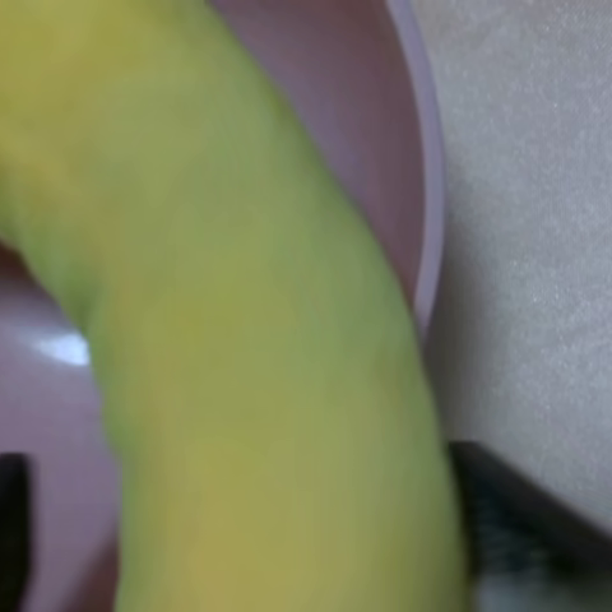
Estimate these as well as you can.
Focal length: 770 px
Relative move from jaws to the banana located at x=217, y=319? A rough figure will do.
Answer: Left by 0 cm / up by 3 cm / back by 1 cm
